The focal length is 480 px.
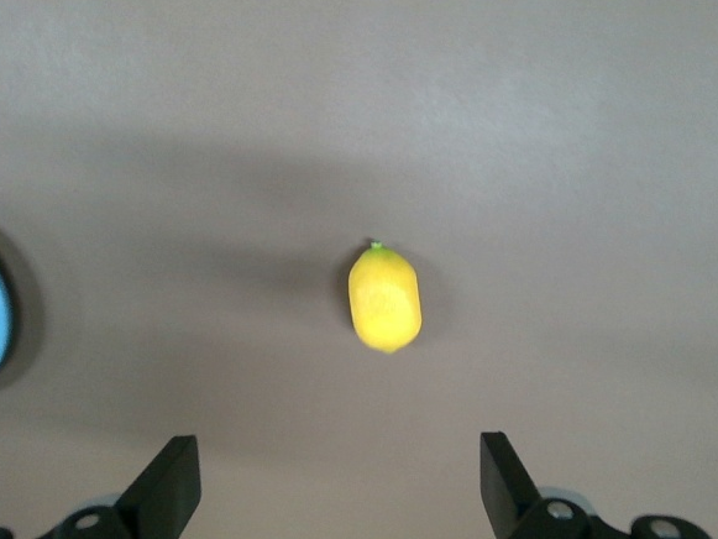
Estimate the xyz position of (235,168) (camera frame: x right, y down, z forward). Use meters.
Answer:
(-0.106, -0.086, 0.411)

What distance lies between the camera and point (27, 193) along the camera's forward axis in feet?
1.409

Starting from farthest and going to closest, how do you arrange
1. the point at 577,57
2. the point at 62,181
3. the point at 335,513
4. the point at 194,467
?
the point at 335,513
the point at 62,181
the point at 577,57
the point at 194,467

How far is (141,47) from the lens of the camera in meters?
0.392

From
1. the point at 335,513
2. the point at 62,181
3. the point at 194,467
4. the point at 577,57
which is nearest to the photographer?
the point at 194,467

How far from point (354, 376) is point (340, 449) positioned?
8.1 centimetres

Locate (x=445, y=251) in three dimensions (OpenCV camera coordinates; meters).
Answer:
(0.076, -0.016, 0.416)

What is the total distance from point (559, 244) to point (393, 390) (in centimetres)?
20.0

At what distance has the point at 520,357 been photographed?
1.430 feet

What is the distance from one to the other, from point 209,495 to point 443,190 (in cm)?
38.6

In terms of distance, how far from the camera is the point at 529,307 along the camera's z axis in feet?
1.389

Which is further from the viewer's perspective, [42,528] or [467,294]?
[42,528]

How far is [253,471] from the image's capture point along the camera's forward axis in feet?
1.594

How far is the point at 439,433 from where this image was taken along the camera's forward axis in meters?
0.461

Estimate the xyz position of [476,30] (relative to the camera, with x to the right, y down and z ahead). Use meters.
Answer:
(0.093, -0.189, 0.371)

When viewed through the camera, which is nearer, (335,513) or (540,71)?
(540,71)

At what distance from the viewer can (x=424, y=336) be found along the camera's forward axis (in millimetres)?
437

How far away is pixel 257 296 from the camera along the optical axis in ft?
1.439

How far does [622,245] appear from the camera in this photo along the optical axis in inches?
15.92

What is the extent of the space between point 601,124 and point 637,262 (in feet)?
0.406

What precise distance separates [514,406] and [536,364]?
47 millimetres

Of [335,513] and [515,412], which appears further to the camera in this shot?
[335,513]

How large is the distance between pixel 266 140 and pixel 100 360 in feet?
0.879
